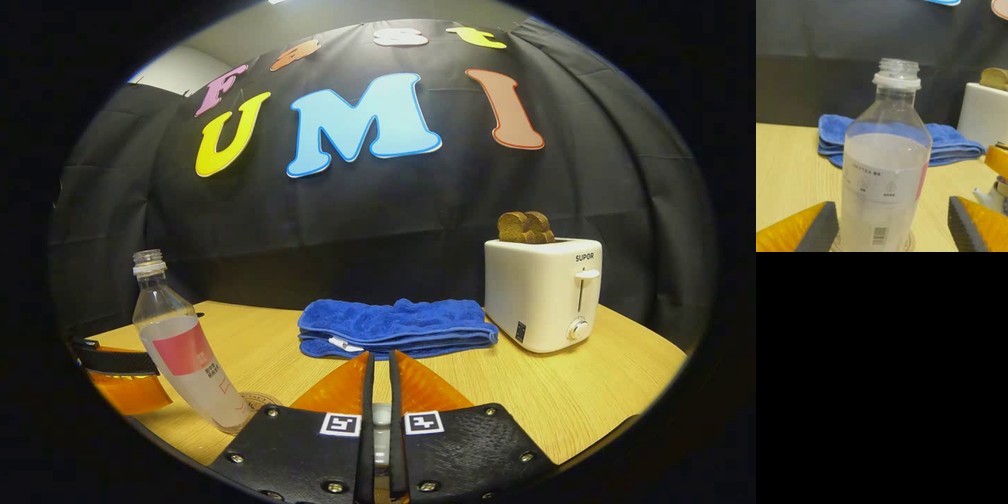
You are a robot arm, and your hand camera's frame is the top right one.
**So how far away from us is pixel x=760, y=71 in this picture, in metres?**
I'd say 0.477 m.

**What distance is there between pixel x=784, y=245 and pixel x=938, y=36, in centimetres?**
That's roughly 58.7 cm.

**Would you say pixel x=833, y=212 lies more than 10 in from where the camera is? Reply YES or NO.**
NO.

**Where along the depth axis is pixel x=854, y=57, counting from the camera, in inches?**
20.2 in, roughly.

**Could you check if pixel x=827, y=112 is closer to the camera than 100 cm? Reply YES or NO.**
YES.

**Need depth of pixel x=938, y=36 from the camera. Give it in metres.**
0.547 m from the camera.

